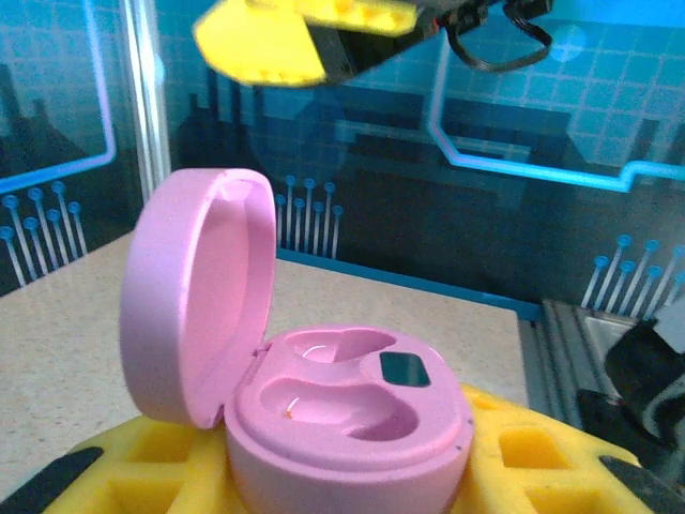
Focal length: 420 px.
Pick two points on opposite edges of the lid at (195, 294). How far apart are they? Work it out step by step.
Actual size ≈ 3.4 cm
Opposite edges: (175, 421), (216, 171)
Size in pixels = √((216 - 175)² + (421 - 171)²) = 253 px
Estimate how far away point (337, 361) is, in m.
0.093
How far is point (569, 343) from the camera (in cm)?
57.9
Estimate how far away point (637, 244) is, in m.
0.605
